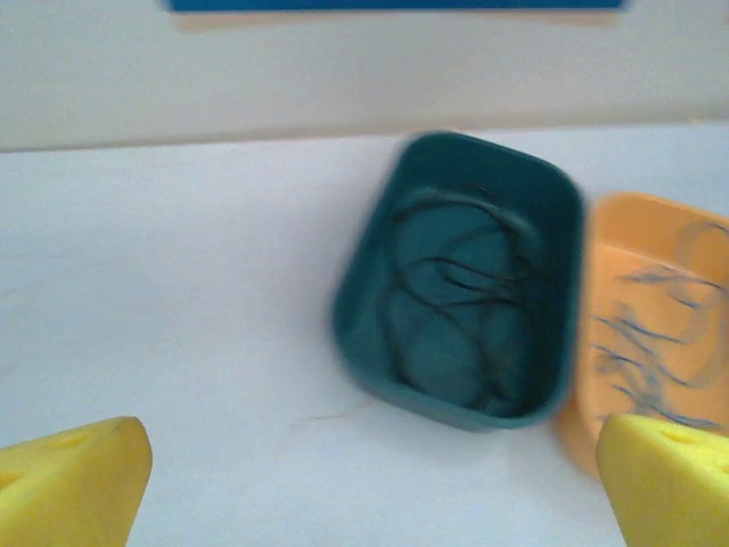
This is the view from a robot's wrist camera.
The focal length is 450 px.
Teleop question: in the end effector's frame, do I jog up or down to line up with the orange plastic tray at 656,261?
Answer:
The gripper should go down.
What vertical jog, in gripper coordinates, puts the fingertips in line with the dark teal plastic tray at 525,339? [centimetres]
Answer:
You'd move 13.3 cm down.
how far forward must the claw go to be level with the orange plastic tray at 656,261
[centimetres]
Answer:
Close to 31.2 cm.
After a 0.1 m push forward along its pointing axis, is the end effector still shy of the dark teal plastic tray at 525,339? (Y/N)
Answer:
Y
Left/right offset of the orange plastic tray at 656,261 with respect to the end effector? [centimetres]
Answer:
From here, 26.9 cm to the right.
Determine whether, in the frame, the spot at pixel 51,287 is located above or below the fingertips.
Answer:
The spot at pixel 51,287 appears above the fingertips in the frame.
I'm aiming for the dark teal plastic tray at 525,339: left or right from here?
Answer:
Right for the dark teal plastic tray at 525,339.
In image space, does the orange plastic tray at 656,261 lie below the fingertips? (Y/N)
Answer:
N.
